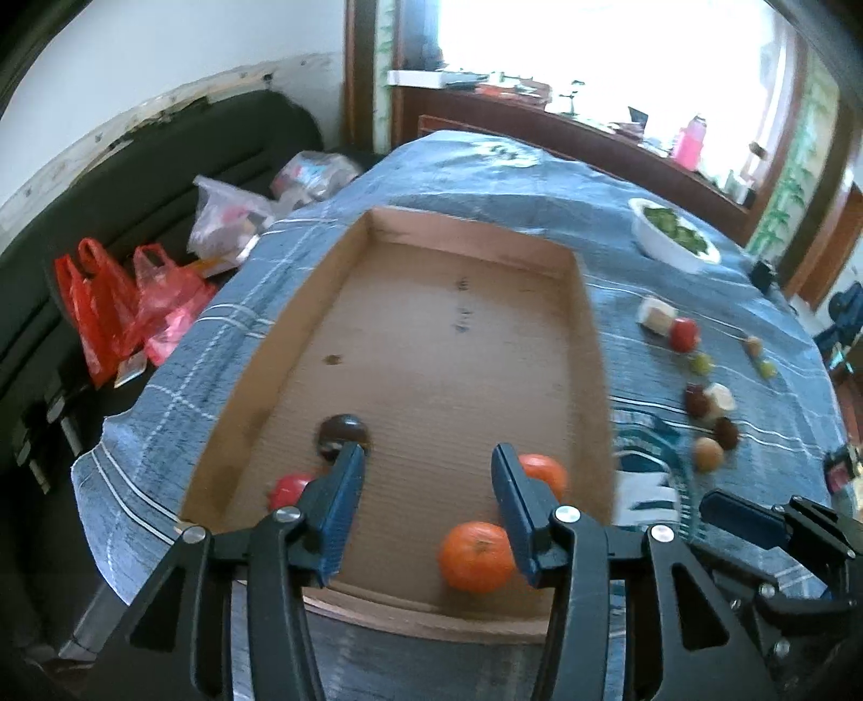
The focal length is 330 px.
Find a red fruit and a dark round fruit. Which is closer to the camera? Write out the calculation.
Red fruit: pixel (684, 337), depth ~ 24.3 cm
Dark round fruit: pixel (340, 429), depth ~ 16.3 cm
Comparison: 16.3 < 24.3
Closer to the camera: dark round fruit
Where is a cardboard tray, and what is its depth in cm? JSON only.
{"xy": [447, 332], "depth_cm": 23.8}
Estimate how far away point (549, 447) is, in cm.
18.9
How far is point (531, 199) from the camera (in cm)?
36.2
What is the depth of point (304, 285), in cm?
21.0
